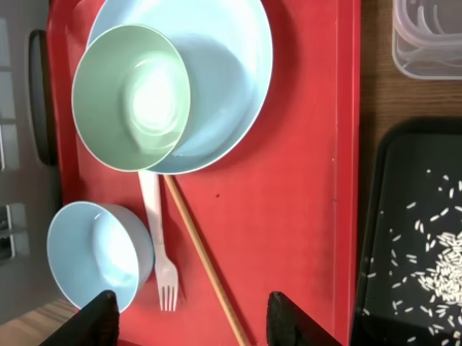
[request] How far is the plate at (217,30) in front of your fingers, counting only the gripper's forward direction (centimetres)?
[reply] approx. 24.2 centimetres
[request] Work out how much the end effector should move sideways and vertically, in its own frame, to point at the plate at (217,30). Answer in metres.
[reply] right 0.020 metres; up 0.073 metres
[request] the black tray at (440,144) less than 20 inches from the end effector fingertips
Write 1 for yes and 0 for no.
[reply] 1
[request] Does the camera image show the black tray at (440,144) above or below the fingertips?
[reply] above
